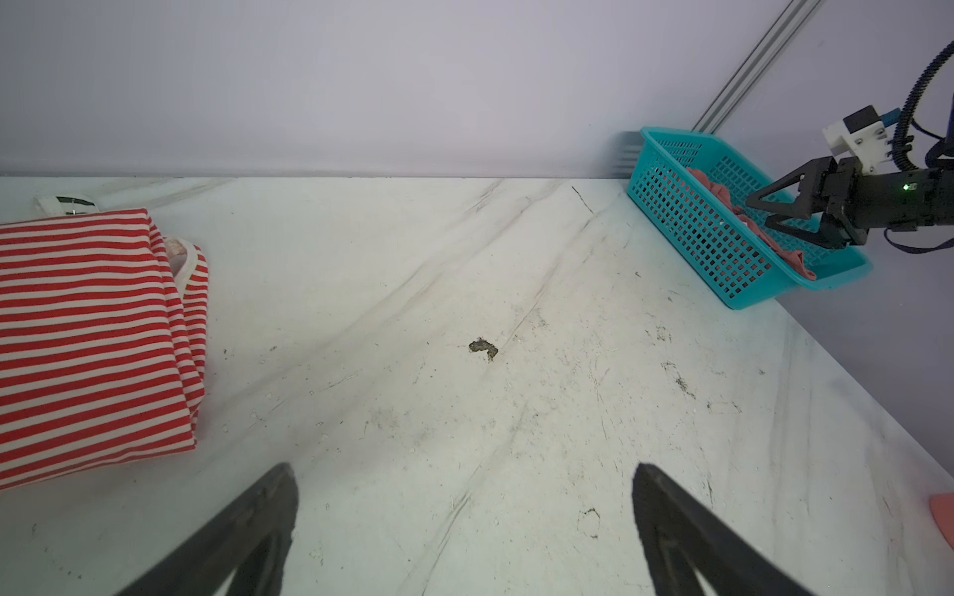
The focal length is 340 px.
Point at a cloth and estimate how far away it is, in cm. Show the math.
Location: (101, 319)
Edge pixels: (103, 213), (103, 465)
Size in pixels = 465 − 213 = 252 px
Real size ≈ 16.4 cm
Distance = focal length × real size ÷ size in pixels = 340 × 16.4 ÷ 252 = 22.1 cm
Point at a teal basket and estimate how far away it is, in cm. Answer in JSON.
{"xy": [747, 274], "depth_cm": 49.0}
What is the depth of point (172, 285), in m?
0.26
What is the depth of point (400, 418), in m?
0.29
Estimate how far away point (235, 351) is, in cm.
28.1
